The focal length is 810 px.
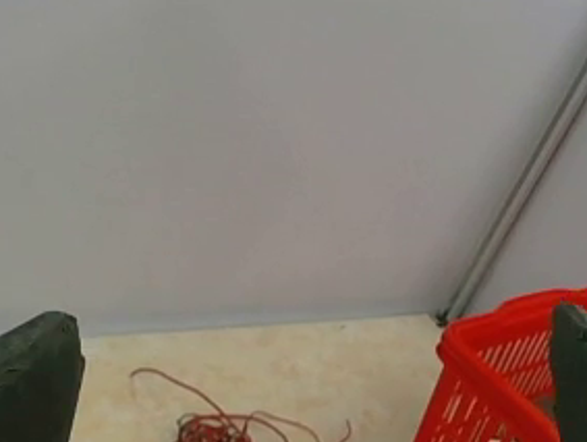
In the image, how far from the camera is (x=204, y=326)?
949 mm

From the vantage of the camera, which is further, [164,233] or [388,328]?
[388,328]

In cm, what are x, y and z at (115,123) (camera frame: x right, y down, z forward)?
(-16.3, -8.9, 74.5)

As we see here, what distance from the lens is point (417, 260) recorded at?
110.2 centimetres

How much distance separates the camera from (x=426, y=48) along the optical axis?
0.88 meters

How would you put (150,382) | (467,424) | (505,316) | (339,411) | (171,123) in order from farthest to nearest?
(339,411) → (150,382) → (171,123) → (505,316) → (467,424)

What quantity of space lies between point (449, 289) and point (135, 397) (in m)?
0.54

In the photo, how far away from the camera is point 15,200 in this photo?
0.74 meters

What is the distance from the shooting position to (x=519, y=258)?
1122 millimetres

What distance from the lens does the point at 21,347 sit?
4.80 inches

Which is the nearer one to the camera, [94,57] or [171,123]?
[94,57]

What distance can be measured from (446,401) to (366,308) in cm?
42.8

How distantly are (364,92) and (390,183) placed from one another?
14.9cm

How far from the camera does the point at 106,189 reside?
0.79 metres

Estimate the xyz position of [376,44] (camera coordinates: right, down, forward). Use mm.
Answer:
(86, -183, 840)

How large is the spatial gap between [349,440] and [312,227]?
248mm

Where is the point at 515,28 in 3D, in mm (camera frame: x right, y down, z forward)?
(254, -221, 924)

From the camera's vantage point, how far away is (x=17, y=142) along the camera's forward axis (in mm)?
709

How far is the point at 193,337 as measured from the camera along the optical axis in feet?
3.04

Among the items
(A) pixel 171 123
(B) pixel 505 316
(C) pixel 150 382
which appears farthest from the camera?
(C) pixel 150 382

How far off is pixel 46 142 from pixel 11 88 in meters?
0.06

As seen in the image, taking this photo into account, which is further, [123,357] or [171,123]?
[123,357]

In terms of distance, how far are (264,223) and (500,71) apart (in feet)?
1.09
